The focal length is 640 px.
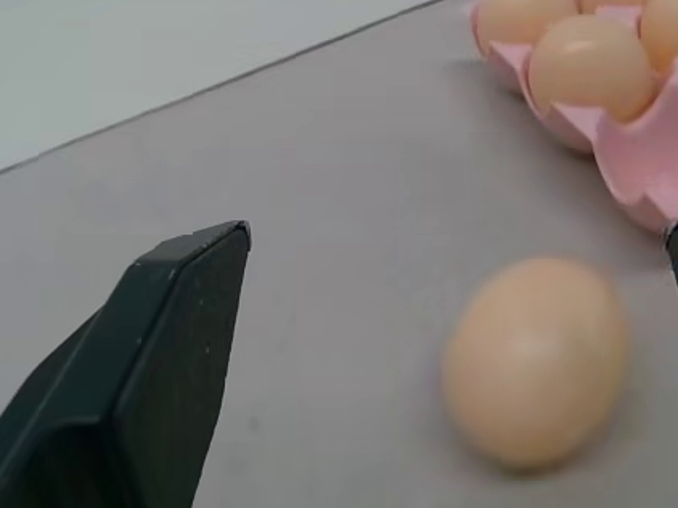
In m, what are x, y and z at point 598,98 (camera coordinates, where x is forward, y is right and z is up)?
(0.192, 0.082, 0.049)

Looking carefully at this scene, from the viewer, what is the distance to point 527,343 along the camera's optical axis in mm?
134

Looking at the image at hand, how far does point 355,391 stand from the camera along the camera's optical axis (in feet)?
0.546

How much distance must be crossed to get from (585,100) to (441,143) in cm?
5.9

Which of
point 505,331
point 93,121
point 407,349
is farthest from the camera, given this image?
point 93,121

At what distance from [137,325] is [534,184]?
17.0 centimetres

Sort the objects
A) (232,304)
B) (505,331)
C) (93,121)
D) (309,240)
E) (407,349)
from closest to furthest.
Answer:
(232,304)
(505,331)
(407,349)
(309,240)
(93,121)

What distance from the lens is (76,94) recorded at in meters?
0.299

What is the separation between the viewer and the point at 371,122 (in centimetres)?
25.0

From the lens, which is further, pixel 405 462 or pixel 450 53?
pixel 450 53

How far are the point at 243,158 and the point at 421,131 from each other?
6.9 cm

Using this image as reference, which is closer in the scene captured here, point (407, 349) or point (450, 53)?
point (407, 349)

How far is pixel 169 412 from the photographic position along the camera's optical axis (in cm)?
7.3

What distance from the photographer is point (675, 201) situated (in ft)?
0.566

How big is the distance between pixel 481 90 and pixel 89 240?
0.160 m

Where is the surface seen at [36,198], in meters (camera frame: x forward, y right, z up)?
(0.246, -0.113, 0.021)

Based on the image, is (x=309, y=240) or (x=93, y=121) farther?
(x=93, y=121)

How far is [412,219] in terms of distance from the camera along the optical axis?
8.17 inches

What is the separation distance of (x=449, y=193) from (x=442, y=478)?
0.327ft

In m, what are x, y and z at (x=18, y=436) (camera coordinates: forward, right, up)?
(0.063, -0.030, -0.017)

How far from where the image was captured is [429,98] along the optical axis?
0.844 feet

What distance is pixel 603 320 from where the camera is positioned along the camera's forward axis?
0.135m
